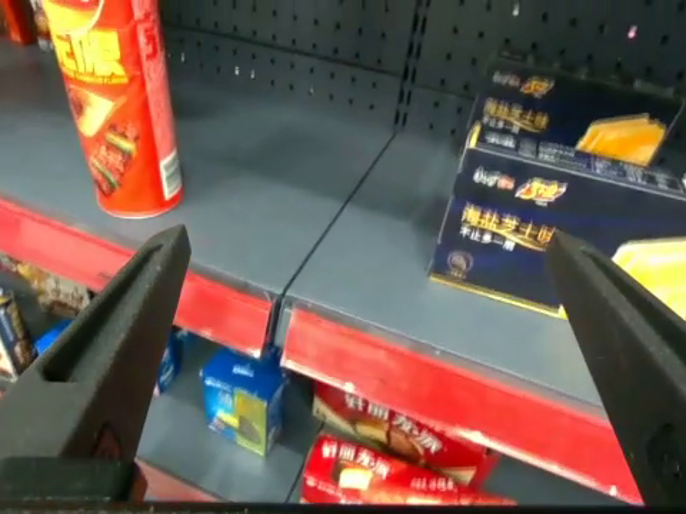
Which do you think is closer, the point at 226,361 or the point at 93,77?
the point at 93,77

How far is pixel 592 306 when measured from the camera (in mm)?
101

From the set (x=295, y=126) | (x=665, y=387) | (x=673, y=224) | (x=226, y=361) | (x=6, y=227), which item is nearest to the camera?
(x=665, y=387)

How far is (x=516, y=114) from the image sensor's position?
0.46m

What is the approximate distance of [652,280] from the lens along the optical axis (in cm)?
29.6

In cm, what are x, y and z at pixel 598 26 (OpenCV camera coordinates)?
(23.5, -21.3, 42.6)

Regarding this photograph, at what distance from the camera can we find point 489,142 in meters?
0.29

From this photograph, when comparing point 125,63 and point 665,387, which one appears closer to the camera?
point 665,387

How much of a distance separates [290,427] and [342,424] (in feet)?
0.24

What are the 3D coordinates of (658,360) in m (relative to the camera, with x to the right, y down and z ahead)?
(0.055, 0.018, 0.081)

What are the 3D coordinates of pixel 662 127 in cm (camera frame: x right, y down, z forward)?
(29.6, -12.0, 42.9)

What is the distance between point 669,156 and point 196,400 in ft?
2.19

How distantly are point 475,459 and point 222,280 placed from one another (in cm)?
42.0

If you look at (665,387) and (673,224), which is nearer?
(665,387)

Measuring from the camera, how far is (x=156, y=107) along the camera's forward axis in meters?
0.32

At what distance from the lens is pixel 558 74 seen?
428 millimetres

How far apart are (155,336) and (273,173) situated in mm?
349

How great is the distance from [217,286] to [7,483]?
273 millimetres

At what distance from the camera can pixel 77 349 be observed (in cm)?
8.3

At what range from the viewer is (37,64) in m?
0.55

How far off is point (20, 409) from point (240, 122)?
46.6 cm

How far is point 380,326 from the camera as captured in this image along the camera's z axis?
310 mm

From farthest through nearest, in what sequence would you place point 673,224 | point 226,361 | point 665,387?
point 226,361
point 673,224
point 665,387
